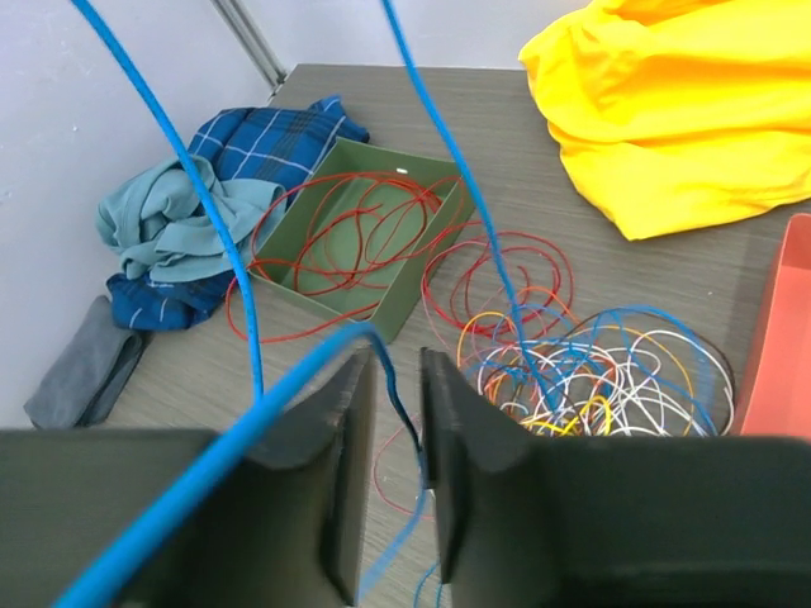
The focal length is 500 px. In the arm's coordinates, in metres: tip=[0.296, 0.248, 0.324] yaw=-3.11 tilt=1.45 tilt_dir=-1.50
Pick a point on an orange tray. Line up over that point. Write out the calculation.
Orange tray: at (776, 392)
Spot straight below the gripper: (536, 520)
Gap right in the image: about 0.193 m
Gap up in the image: about 0.081 m
Image right, in the arm's axes = (cos(yaw), sin(yaw)) = (cos(-3.11), sin(-3.11)) = (-1.000, -0.032)
Image up, in the arm's axes = (-sin(yaw), cos(yaw)) = (0.032, -1.000)
Move = gap right * image right + gap up * image up = 0.193 * (-1.000, -0.032) + 0.081 * (0.032, -1.000) = (-0.190, -0.087) m
Goal = tip + move = (0.296, 0.248) + (-0.190, -0.087) = (0.106, 0.161) m
Length of the move = sqrt((-0.190)^2 + (-0.087)^2) = 0.209 m
Lined up before the move (within 0.02 m)? 0.209 >= 0.02, so no
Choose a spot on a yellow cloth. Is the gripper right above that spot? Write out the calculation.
Yellow cloth: at (674, 101)
Spot straight below the gripper: (536, 520)
Gap right in the image: about 0.180 m
Gap up in the image: about 0.329 m
Image right, in the arm's axes = (cos(yaw), sin(yaw)) = (cos(-3.11), sin(-3.11)) = (-1.000, -0.032)
Image up, in the arm's axes = (-sin(yaw), cos(yaw)) = (0.032, -1.000)
Move = gap right * image right + gap up * image up = 0.180 * (-1.000, -0.032) + 0.329 * (0.032, -1.000) = (-0.169, -0.335) m
Goal = tip + move = (0.296, 0.248) + (-0.169, -0.335) = (0.127, -0.087) m
Length of the move = sqrt((-0.169)^2 + (-0.335)^2) = 0.375 m
Lined up (within 0.02 m)? 0.375 >= 0.02, so no
